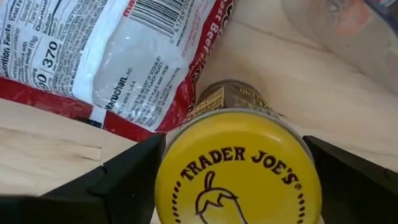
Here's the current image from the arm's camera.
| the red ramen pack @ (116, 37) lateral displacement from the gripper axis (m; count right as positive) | -0.052 |
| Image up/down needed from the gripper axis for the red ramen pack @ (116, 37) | up |
